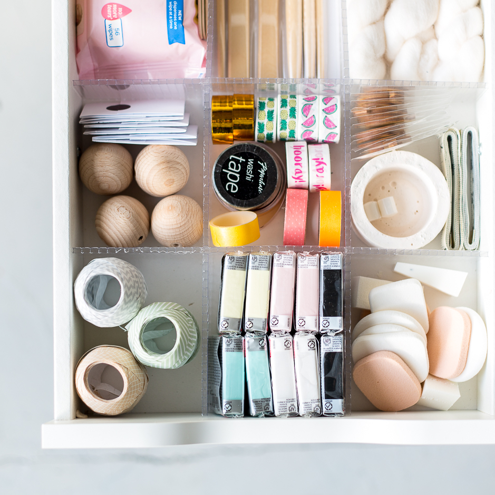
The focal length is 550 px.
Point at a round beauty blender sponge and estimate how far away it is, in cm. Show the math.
Location: (474, 347)
Opposite edges: (469, 379), (477, 313)
Apparent size = sqrt((477 - 469)^2 + (379 - 313)^2) = 66 px
Physical size ≈ 4.6 cm
Distance = focal length * physical size / apparent size = 550 * 4.6 / 66 = 38.3 cm
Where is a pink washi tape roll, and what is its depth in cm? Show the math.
Location: (295, 217)
Opposite edges: (293, 245), (298, 188)
Apparent size = sqrt((298 - 293)^2 + (245 - 188)^2) = 57 px
Physical size ≈ 3.8 cm
Distance = focal length * physical size / apparent size = 550 * 3.8 / 57 = 36.7 cm
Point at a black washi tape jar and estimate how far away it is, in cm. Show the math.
Location: (250, 179)
Opposite edges: (222, 152), (279, 207)
Apparent size = sqrt((279 - 222)^2 + (207 - 152)^2) = 79 px
Physical size ≈ 5.4 cm
Distance = focal length * physical size / apparent size = 550 * 5.4 / 79 = 37.6 cm
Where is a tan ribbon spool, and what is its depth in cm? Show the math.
Location: (128, 378)
Opposite edges: (81, 356), (139, 401)
Apparent size = sqrt((139 - 81)^2 + (401 - 356)^2) = 73 px
Physical size ≈ 4.8 cm
Distance = focal length * physical size / apparent size = 550 * 4.8 / 73 = 36.2 cm
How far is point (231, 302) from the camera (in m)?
0.354
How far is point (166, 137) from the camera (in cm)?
38.5
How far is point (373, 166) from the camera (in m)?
0.391
